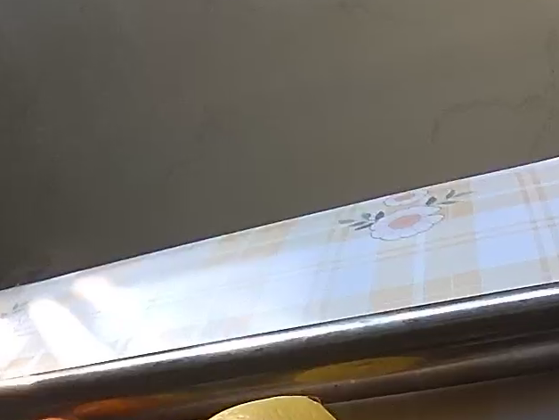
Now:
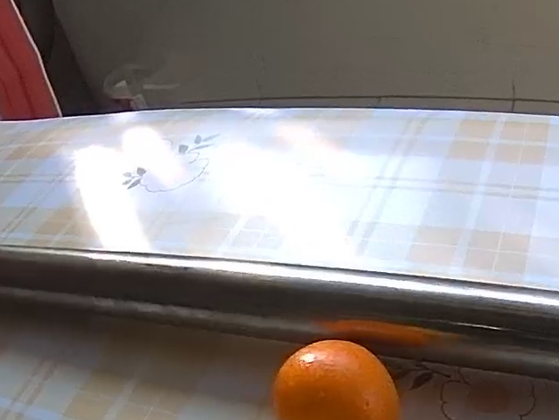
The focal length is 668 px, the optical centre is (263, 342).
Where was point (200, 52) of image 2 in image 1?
[84, 244]
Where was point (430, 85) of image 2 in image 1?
hidden
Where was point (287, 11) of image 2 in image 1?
[154, 190]
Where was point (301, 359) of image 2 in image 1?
out of view
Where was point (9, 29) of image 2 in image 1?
out of view
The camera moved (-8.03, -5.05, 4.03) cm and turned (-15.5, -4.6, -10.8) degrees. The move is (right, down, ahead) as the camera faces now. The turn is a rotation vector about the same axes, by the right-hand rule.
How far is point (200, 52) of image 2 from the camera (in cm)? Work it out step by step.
Same point in image 1: (84, 244)
Lens distortion: too large to triangulate
Depth ≈ 146.4 cm
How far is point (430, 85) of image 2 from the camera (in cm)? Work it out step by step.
Same point in image 1: hidden, so can't triangulate
Depth ≈ 129.9 cm
